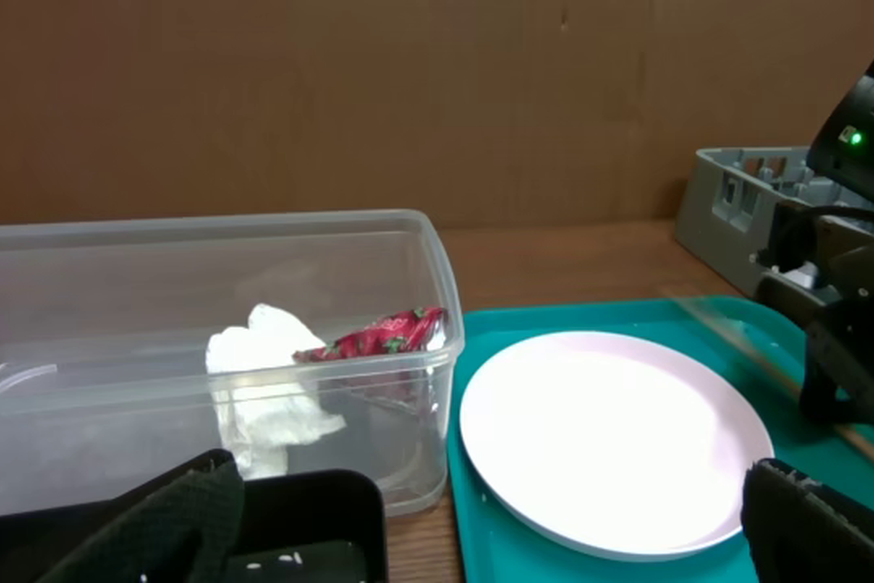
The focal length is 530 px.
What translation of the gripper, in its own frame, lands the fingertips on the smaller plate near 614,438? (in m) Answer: Right 0.075m / down 0.155m / forward 0.187m
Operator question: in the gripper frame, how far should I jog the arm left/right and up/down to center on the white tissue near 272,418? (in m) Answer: Left 0.101m / down 0.084m
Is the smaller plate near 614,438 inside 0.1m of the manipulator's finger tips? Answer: Nope
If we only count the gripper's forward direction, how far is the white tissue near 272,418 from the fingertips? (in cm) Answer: 11.8cm
